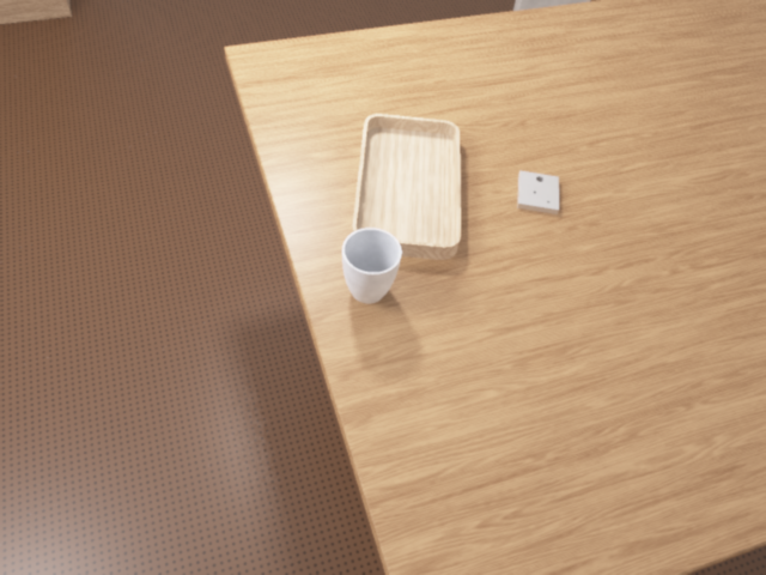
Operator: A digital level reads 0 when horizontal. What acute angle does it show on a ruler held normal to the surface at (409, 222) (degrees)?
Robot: 90 degrees
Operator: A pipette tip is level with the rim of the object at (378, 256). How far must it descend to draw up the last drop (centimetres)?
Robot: 8 centimetres
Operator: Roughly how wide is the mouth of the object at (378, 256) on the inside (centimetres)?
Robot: 7 centimetres
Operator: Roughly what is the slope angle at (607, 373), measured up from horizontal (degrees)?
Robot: 0 degrees
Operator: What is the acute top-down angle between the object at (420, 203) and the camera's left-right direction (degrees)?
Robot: 87 degrees
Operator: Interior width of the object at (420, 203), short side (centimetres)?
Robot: 15 centimetres
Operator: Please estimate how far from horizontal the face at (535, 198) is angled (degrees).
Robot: 1 degree
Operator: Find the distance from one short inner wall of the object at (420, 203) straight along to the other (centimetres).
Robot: 27 centimetres
